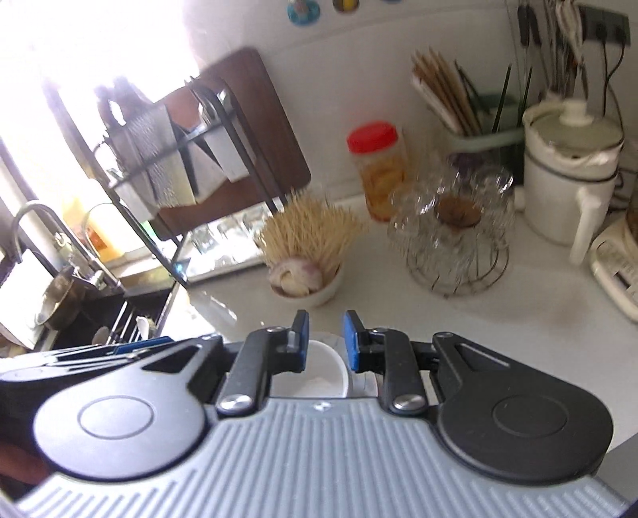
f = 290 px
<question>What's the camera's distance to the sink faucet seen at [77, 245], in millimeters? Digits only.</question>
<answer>647</answer>
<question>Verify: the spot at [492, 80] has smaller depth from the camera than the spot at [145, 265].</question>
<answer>yes</answer>
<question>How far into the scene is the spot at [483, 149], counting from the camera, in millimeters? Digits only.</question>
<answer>427</answer>
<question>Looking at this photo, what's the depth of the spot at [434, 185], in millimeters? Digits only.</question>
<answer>378</answer>
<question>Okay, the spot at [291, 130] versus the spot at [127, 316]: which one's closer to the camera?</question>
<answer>spot at [291, 130]</answer>
